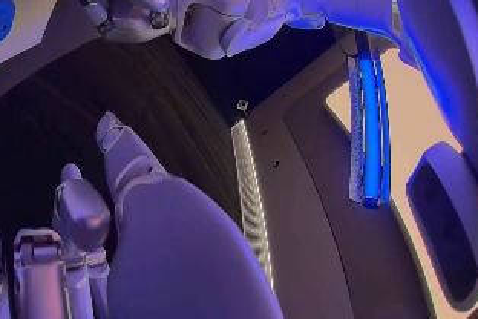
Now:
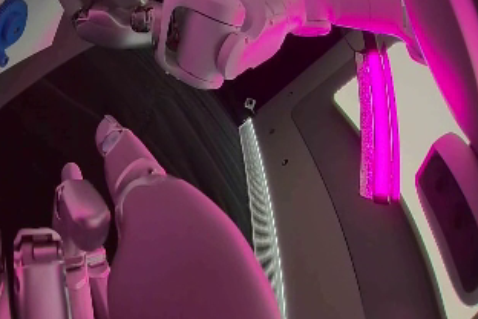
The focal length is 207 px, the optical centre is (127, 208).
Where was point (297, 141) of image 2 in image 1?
[289, 144]
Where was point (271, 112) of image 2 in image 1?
[264, 114]
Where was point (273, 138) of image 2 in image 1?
[265, 140]
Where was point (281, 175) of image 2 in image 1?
[272, 177]
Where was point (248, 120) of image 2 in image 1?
[241, 121]
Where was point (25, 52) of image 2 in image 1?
[13, 50]
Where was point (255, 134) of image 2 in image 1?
[247, 136]
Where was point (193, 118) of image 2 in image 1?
[185, 119]
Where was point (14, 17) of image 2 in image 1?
[1, 15]
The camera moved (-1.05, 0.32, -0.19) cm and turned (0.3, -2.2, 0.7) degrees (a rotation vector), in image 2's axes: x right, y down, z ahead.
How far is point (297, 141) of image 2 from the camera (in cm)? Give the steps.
Same point in image 1: (289, 144)
Lens distortion: too large to triangulate
Depth ≈ 157.2 cm
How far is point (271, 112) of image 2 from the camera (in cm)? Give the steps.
Same point in image 1: (264, 114)
Lens distortion: too large to triangulate
Depth ≈ 209.6 cm
